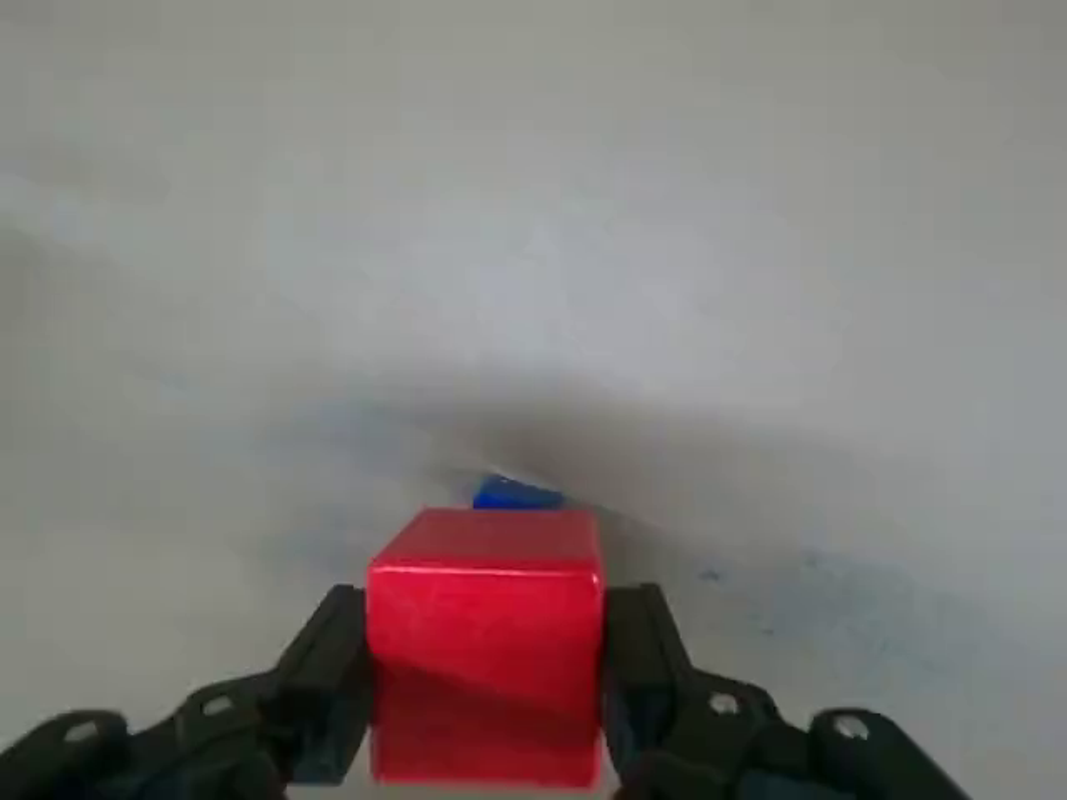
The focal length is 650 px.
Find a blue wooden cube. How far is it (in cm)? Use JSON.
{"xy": [514, 494], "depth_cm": 24.2}
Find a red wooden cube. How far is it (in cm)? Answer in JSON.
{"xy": [485, 644], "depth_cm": 12.3}
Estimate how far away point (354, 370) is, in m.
0.256
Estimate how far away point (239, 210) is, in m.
0.254
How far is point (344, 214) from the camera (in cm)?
25.2
